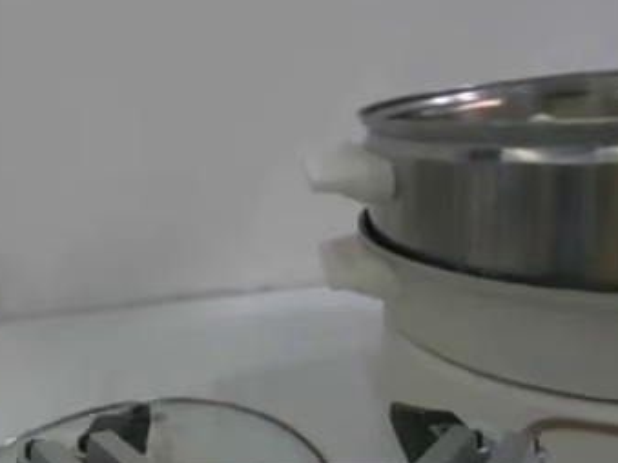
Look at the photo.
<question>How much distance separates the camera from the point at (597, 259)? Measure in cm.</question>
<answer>26.7 cm</answer>
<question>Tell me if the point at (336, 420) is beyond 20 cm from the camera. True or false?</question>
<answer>True</answer>
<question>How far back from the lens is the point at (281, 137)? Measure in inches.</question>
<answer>26.2 in</answer>
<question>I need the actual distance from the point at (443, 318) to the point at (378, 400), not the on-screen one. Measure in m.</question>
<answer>0.162 m</answer>
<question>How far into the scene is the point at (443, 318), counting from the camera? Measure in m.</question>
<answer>0.328 m</answer>
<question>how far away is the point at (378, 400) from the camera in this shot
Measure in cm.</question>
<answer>46.5 cm</answer>
